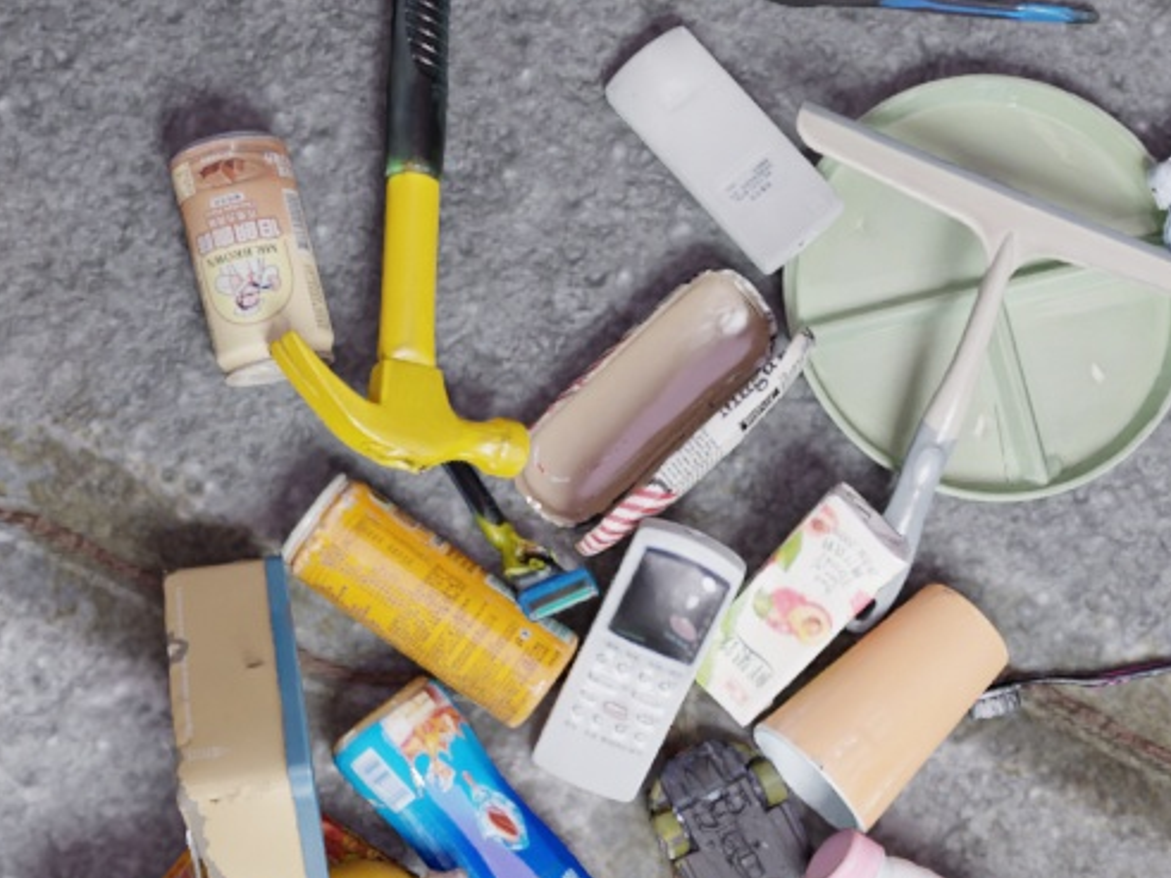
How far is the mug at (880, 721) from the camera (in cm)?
112.6
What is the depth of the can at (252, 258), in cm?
108.5
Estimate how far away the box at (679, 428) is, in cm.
110.5
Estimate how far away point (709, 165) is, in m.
1.13
